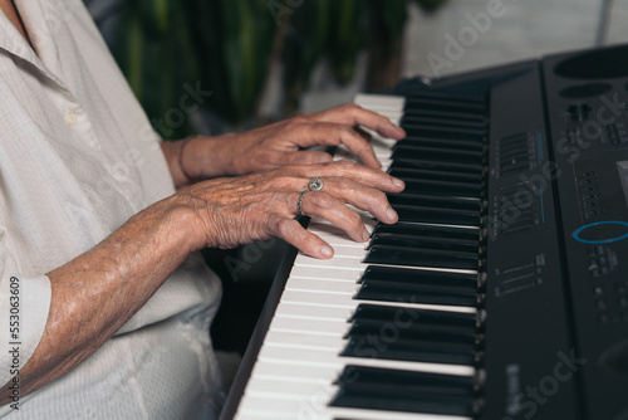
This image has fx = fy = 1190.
Could you estimate how far the black key near x=405, y=391 is from the camera?
[a] 17.7 cm
[b] 74.2 cm
[c] 36.2 cm
[d] 151.9 cm
b
Let me know the length of the black key near x=405, y=391.
[a] 36.9 cm
[b] 76.8 cm
[c] 17.7 cm
[d] 8.5 cm
d
